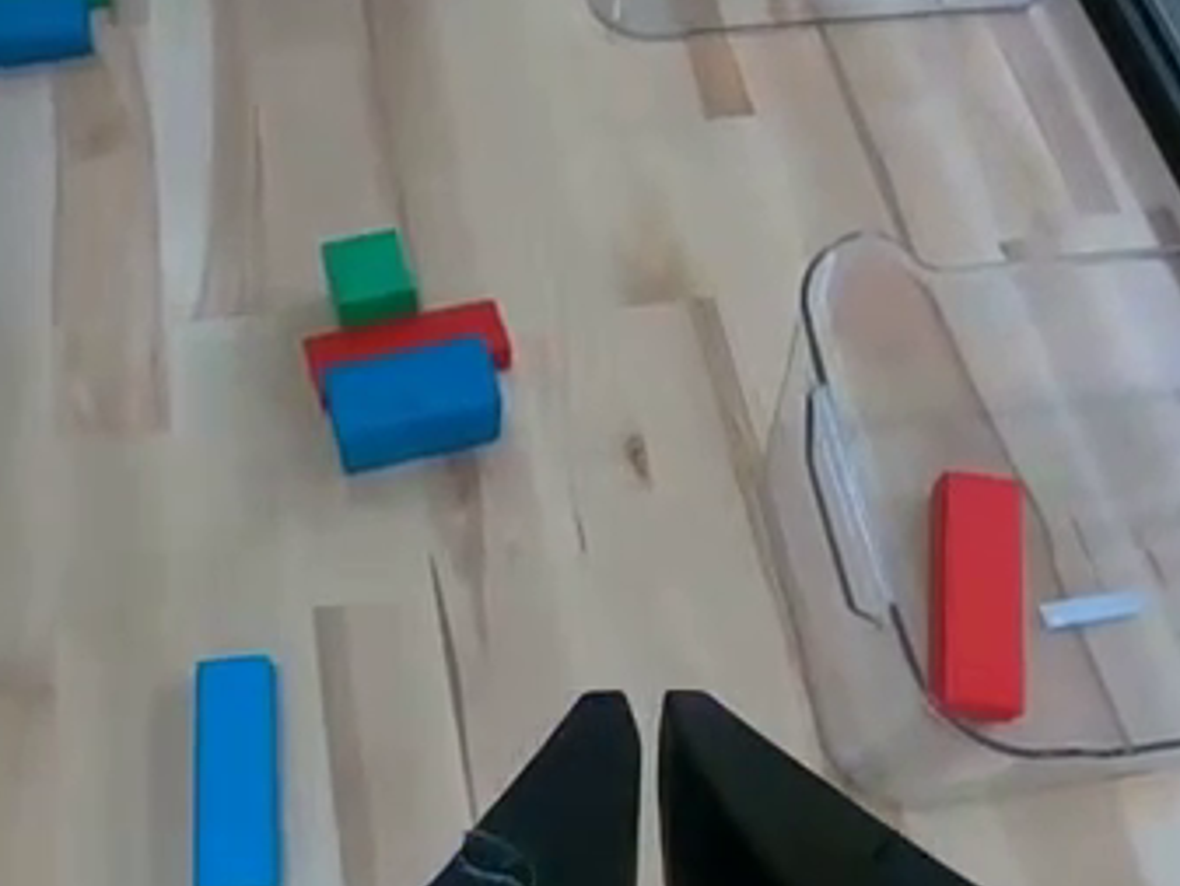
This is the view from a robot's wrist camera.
[request] If the arm swaps the places of the red block at (978, 618) and the green block at (365, 260), which way does the green block at (365, 260) travel in the image, right or left?
[reply] right
[request] If a line-scan sensor read this frame column by column starting from the right edge, which would it capture first, the green block at (365, 260) or the red block at (978, 618)?
[reply] the red block
[request] Which side should I shove the blue block at (232, 744) from, left or right, so it slides out of the frame across the closer side edge?
[reply] right
[request] Where would you grab the blue block at (232, 744), its right or left side, to pull it in toward the middle of the image?
[reply] right
